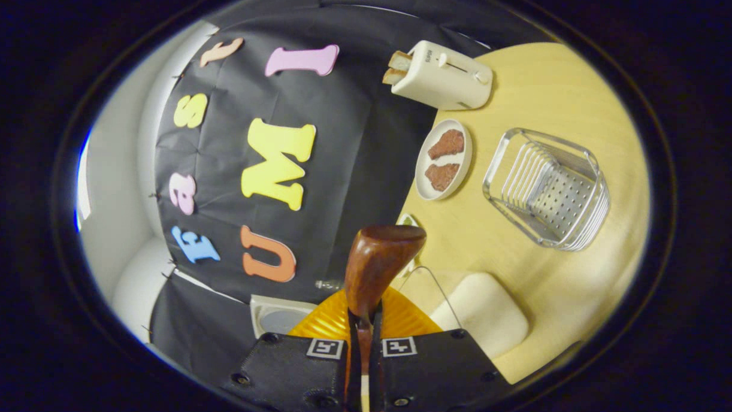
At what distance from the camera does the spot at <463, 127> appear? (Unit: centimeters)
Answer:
Around 32.8 cm.
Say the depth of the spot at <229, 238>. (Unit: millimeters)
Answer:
Around 733 mm.
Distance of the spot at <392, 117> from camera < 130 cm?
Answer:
Yes.
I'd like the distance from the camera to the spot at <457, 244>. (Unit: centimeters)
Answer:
Around 33.0 cm.
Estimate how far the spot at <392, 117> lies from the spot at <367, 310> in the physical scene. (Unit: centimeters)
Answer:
Around 64.5 cm.
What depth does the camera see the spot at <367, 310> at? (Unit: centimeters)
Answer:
Around 9.3 cm.
